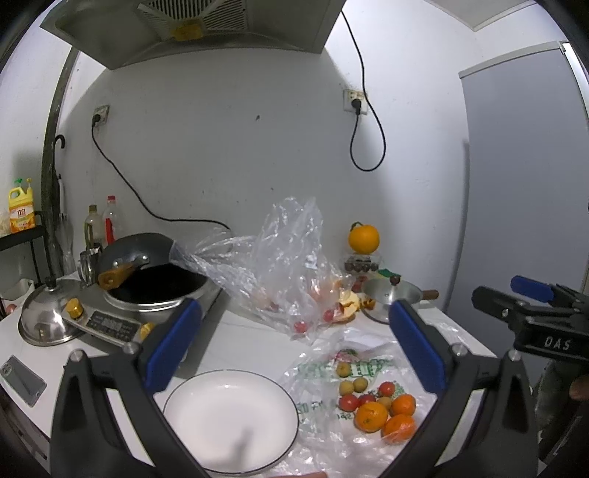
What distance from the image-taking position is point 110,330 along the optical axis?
0.271 meters

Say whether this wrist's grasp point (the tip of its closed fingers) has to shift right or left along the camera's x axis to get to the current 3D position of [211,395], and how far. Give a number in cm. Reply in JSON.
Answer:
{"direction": "left", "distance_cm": 12.0}

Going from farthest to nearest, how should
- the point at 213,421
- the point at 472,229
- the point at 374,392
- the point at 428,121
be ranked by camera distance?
the point at 428,121 → the point at 472,229 → the point at 374,392 → the point at 213,421

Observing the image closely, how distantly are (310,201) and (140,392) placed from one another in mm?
473

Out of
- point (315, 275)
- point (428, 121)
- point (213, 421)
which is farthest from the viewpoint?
point (428, 121)

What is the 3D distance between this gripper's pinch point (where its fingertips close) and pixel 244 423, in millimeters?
242

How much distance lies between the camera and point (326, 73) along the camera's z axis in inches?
25.22

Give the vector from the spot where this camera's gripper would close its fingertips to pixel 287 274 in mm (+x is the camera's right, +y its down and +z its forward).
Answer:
(-11, 41, 324)

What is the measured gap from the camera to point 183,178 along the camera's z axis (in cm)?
66.6

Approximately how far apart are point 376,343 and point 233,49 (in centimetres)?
97.2

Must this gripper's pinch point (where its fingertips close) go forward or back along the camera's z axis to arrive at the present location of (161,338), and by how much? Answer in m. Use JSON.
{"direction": "back", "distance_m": 0.057}

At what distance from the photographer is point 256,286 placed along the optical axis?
0.505 metres

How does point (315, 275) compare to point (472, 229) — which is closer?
point (315, 275)

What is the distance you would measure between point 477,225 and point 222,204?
0.827 meters

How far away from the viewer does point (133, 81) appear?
0.551 m

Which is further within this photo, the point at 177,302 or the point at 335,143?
the point at 335,143

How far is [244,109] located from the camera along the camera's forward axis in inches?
25.34

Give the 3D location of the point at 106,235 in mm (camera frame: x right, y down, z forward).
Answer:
(-625, -6, 564)

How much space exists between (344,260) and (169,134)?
28.54 inches

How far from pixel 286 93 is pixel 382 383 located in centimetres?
81.9

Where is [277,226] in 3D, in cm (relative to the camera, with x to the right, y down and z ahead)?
(-3.3, -2.4, 48.2)

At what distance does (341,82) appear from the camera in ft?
2.144

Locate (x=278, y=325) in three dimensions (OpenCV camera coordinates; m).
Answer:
(-0.030, 0.193, 0.466)

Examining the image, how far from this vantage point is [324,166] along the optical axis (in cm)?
71.1

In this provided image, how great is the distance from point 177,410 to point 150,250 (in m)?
0.377

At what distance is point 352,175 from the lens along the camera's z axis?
0.727 metres

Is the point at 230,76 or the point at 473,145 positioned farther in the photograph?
the point at 230,76
